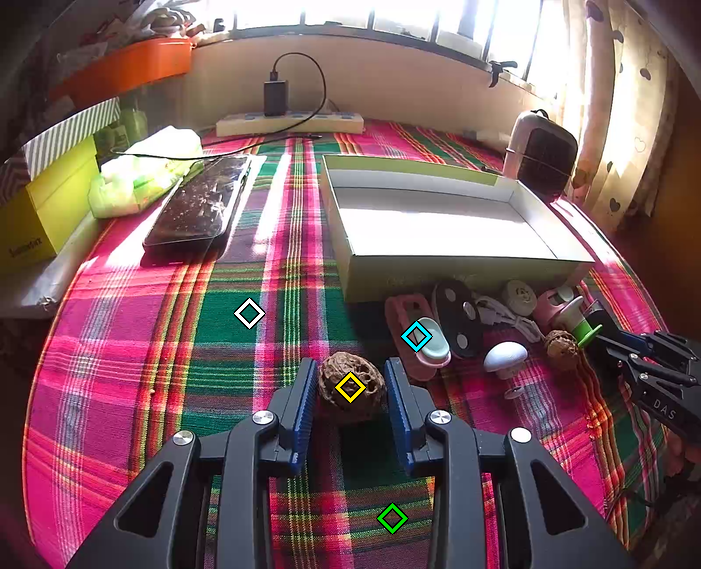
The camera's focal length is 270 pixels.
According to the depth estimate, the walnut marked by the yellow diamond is 0.103 m from the camera.
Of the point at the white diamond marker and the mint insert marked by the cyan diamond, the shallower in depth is the mint insert marked by the cyan diamond.
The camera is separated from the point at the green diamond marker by 0.087 m.
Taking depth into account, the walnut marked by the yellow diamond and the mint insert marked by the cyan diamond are 0.042 m apart.
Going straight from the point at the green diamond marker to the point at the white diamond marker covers 0.131 m.
